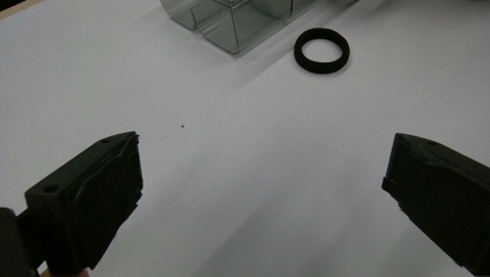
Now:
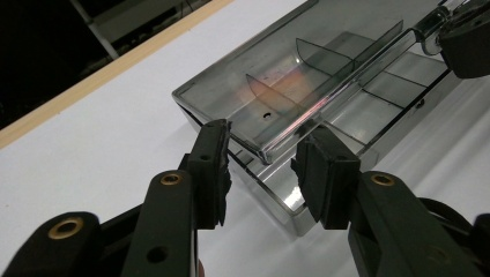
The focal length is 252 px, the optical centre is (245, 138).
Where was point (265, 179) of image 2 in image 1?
[217, 32]
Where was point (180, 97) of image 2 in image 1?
out of view
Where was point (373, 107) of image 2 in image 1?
out of view
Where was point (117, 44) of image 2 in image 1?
out of view
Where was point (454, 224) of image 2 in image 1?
on the gripper
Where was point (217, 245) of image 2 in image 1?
[180, 68]
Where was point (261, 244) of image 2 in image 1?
[213, 64]
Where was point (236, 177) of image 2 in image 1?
[195, 34]
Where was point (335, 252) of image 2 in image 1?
[263, 62]
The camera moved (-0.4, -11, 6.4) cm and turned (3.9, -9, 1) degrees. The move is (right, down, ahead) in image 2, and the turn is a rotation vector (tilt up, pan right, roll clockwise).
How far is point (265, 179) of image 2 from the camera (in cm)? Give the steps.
Match in image 1: (217, 32)
Lens distortion: small
Without the rotation = (217, 32) rotated by (-3.9, 9, -1) degrees = (255, 52)
Shift in y = 52 - 179 = -127 px
Pixels from centre = 52 - 138 = -86 px
Depth = (focal length × move down - pixels from centre × move ahead) / shift = (252 × (-11) - (-86) × 6.4) / (-127) = (-2772 - (-550.4)) / (-127) = -2221.6 / (-127) = 17.5 cm
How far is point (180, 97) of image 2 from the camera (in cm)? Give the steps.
Match in image 1: out of view, so can't triangulate
Depth by eye ≈ 18.2 cm
